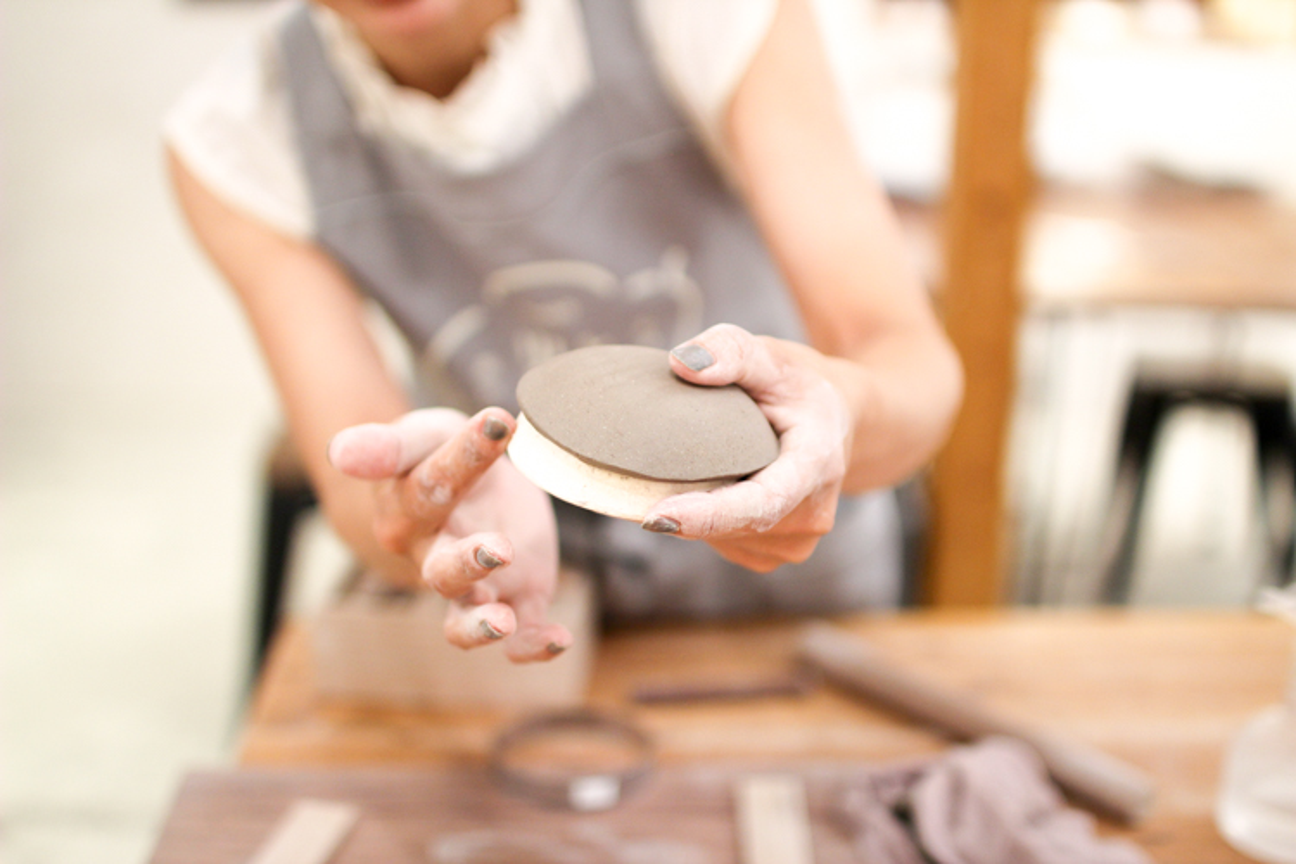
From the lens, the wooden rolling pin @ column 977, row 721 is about 0.92 meters away.
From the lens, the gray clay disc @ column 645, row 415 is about 0.62 meters away.
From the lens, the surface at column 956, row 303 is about 1.28 meters away.
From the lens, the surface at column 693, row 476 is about 0.61 meters away.
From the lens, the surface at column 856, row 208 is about 0.86 meters away.
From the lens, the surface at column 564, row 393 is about 0.64 meters away.
